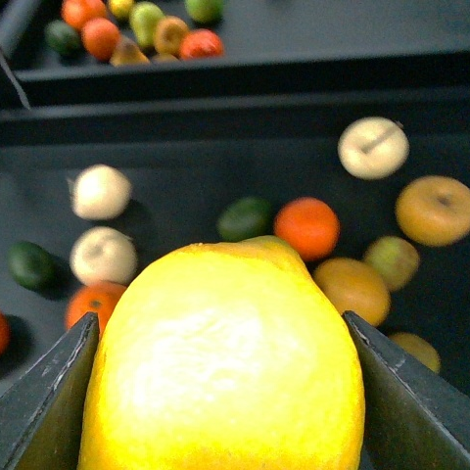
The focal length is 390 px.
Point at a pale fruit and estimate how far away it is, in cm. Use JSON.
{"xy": [437, 210], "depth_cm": 46.2}
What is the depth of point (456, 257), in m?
0.490
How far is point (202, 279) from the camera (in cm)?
8.4
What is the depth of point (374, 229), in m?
0.527
